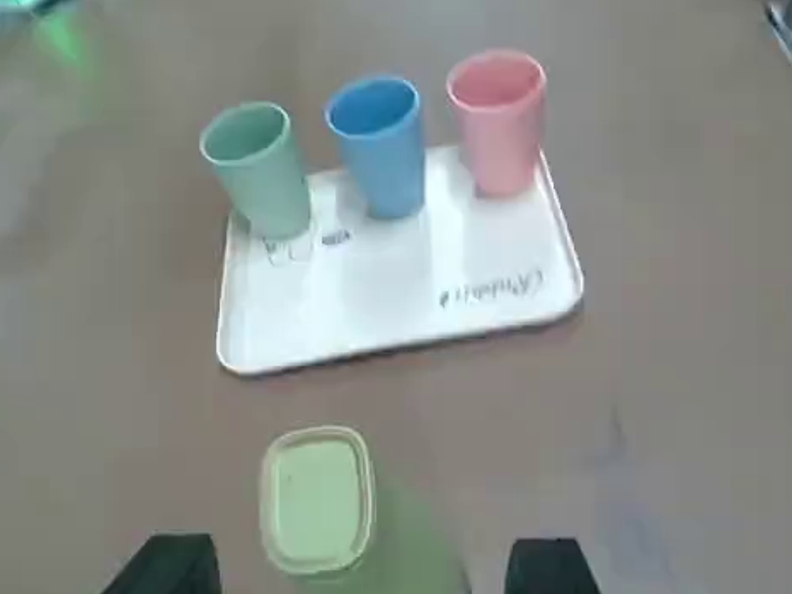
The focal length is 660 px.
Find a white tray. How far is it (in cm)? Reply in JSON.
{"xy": [363, 286], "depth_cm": 57.0}
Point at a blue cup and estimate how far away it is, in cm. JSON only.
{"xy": [375, 116], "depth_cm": 58.1}
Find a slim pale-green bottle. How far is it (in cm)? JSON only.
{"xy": [375, 569], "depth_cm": 22.4}
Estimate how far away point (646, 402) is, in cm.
46.2
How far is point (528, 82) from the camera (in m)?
0.549
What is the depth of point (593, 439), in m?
0.454
